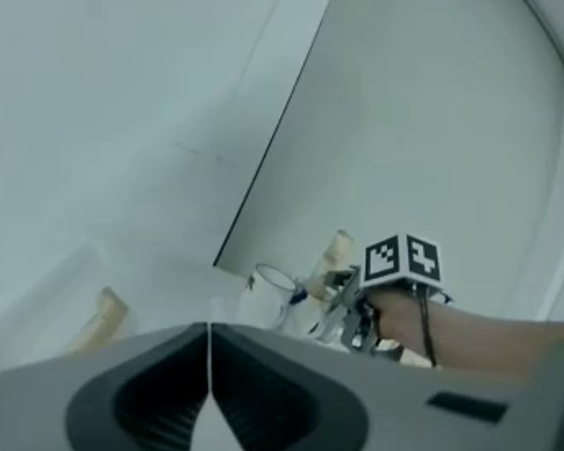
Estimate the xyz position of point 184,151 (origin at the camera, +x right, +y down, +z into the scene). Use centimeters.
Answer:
(-16.6, -12.9, 39.3)

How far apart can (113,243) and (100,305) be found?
0.489 feet

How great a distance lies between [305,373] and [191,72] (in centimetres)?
45.4

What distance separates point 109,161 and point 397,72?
2.575ft

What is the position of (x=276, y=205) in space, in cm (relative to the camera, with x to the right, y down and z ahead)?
(-1.3, -4.9, 62.4)

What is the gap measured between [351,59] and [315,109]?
0.185 m

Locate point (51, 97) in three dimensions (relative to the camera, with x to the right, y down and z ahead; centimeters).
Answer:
(-41.3, -23.9, 29.1)

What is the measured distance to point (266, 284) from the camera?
389mm

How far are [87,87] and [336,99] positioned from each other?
1.897ft

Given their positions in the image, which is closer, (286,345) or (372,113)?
(286,345)

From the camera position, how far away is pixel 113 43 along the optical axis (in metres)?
0.305

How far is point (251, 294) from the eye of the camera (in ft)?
1.314

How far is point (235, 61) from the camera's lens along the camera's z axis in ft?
1.245

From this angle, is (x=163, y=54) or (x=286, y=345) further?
(x=163, y=54)

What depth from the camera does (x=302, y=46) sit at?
40.6 cm

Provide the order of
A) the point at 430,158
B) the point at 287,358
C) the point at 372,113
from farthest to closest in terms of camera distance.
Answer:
the point at 430,158 > the point at 372,113 > the point at 287,358

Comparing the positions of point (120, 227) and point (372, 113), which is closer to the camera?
point (120, 227)

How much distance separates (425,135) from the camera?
71.6cm

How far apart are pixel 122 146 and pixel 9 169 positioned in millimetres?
266

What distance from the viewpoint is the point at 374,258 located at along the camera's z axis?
328 mm

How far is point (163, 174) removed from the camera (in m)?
0.392

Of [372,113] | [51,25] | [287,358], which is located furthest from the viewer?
[372,113]

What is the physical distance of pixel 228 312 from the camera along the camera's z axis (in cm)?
42.1
